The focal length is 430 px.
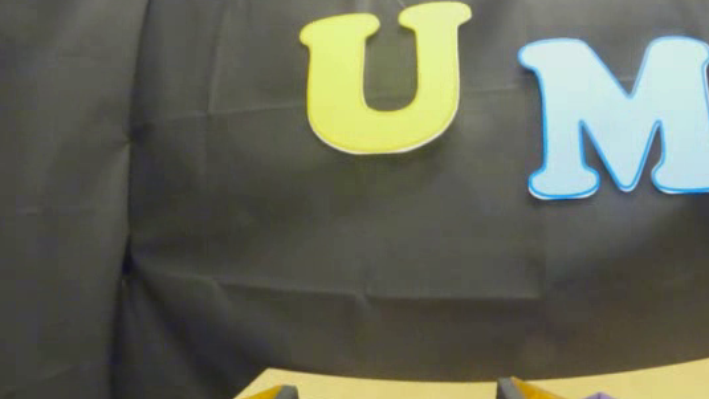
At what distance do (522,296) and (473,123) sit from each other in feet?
1.218

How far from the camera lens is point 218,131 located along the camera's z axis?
93.8 cm

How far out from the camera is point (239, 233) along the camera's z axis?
89.5cm

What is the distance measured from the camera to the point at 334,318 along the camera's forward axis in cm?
81.5

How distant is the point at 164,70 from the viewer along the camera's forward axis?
1.017 metres

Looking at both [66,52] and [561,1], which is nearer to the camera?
[561,1]

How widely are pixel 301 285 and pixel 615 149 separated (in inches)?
26.49

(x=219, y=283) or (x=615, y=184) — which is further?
(x=219, y=283)

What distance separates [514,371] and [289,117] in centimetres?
74.2

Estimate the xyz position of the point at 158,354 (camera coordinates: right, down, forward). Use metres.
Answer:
(-0.522, 0.456, 0.960)

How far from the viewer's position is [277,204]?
0.870m

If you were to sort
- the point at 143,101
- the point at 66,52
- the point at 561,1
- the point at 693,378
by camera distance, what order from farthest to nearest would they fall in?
the point at 143,101 > the point at 66,52 > the point at 561,1 > the point at 693,378

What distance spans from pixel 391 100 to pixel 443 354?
1.881ft

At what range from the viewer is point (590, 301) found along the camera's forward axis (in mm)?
659

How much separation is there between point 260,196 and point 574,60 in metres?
0.705

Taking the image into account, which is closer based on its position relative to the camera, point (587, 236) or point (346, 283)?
point (587, 236)

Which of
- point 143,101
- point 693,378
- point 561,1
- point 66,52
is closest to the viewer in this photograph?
point 693,378

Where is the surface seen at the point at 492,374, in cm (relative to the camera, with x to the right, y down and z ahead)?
(25.4, 38.1, 71.4)

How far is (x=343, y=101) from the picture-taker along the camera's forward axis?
84.6 cm

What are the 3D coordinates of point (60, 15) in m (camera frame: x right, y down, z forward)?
(-0.758, -0.512, 0.778)

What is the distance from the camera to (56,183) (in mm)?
807

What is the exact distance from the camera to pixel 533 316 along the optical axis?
69.4 cm

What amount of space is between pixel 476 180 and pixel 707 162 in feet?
1.481
